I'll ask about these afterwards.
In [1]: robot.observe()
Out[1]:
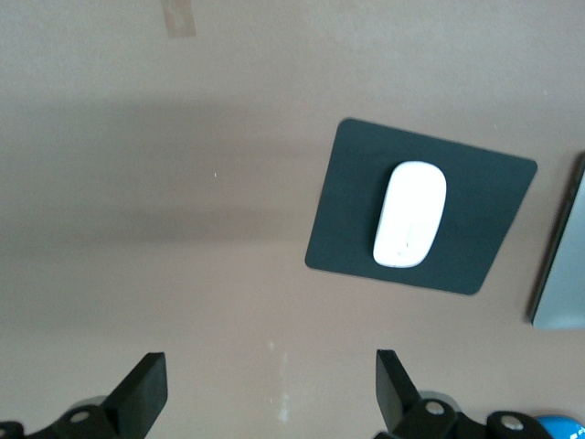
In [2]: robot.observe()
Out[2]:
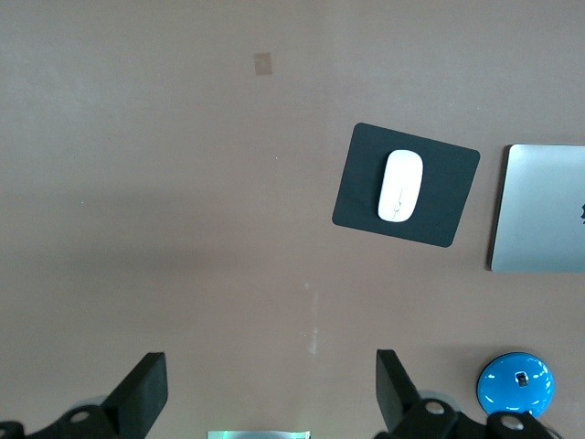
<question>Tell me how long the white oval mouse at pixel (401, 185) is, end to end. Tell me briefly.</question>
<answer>11.1 centimetres end to end.</answer>
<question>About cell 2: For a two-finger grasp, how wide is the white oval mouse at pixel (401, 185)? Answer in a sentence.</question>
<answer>That'd be about 5.7 centimetres.</answer>
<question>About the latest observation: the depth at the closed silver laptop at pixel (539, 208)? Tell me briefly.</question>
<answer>Close to 57.4 centimetres.</answer>
